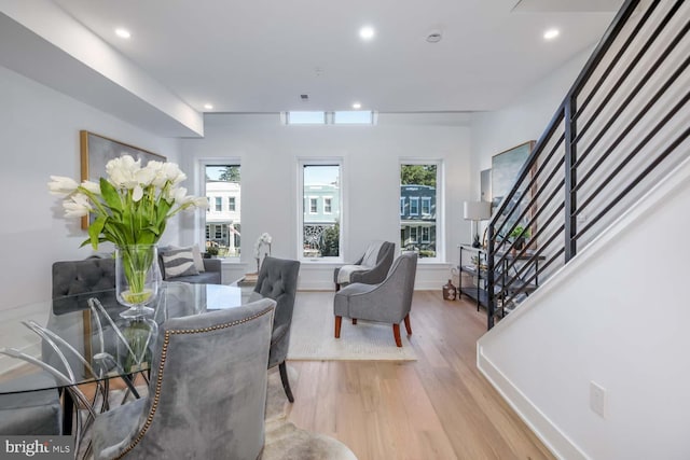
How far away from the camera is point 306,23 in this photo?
2295 mm

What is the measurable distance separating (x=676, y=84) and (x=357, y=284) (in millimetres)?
2813

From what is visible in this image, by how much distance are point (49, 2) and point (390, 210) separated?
4.37 meters

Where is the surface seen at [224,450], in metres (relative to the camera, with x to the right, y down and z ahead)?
(-0.40, 0.73, 1.02)

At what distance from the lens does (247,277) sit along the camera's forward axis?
416 cm

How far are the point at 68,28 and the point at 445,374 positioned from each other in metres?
3.79

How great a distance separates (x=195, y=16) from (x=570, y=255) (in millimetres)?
2898

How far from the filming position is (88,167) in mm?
3141

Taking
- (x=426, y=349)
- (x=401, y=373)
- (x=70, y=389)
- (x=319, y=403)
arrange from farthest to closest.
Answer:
(x=426, y=349) > (x=401, y=373) > (x=319, y=403) > (x=70, y=389)

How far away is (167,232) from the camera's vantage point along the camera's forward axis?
4707mm

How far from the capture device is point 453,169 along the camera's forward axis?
521 cm

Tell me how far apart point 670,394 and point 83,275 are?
3.85 metres

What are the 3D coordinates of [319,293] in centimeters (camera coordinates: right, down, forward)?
(-41, 104, 506)

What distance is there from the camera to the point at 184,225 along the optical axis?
5156mm

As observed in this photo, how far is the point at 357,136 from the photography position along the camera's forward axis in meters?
5.23

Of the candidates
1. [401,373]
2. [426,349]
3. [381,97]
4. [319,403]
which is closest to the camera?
[319,403]

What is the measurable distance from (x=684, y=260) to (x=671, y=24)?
6.07 ft

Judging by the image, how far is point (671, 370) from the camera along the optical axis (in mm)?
1083

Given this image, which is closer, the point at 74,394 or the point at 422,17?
the point at 74,394

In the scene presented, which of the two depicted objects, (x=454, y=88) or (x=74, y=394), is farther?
(x=454, y=88)

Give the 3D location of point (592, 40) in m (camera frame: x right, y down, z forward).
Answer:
(2.05, -1.57, 2.58)

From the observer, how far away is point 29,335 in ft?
5.03

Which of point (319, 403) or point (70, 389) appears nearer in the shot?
point (70, 389)
